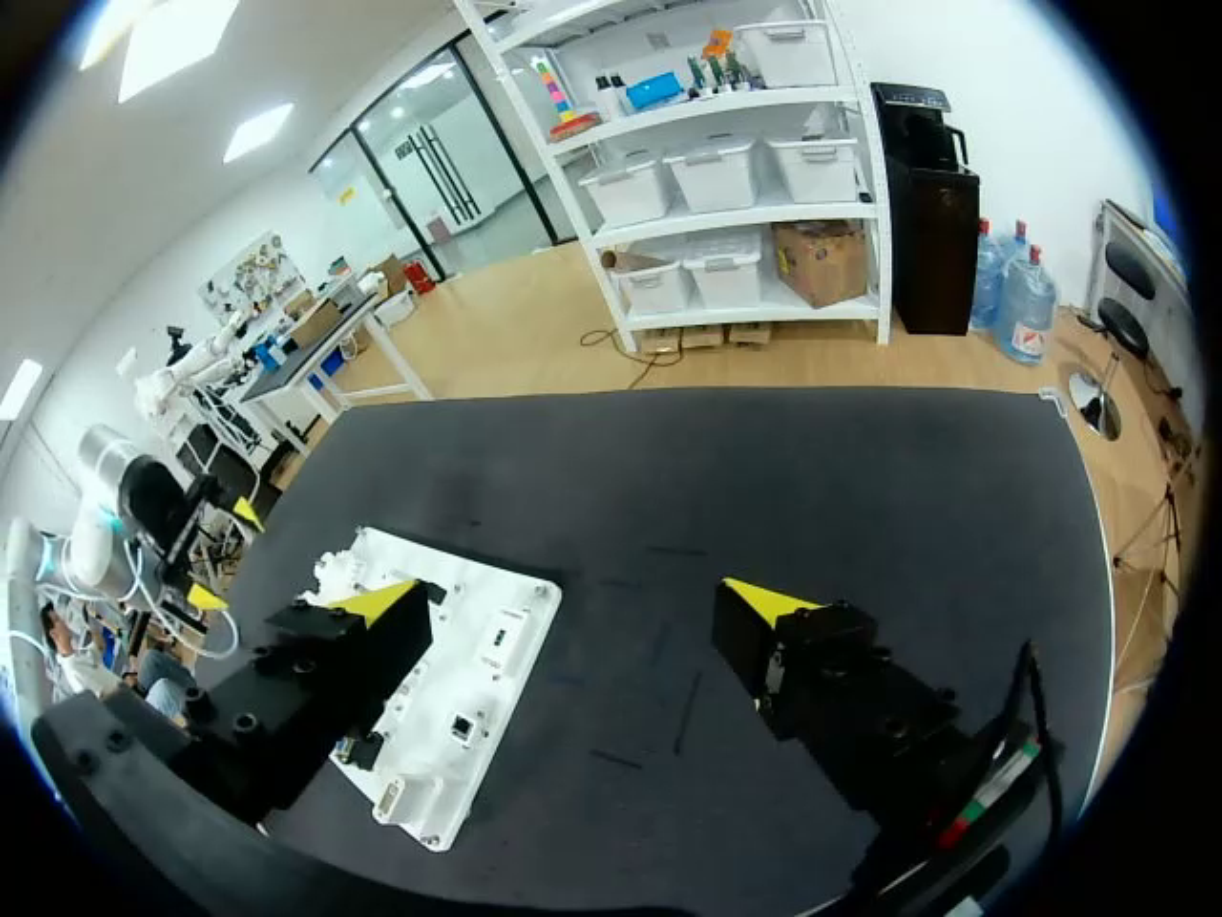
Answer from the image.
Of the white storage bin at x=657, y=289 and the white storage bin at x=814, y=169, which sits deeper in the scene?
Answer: white storage bin at x=657, y=289
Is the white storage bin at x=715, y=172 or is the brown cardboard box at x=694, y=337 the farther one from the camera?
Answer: brown cardboard box
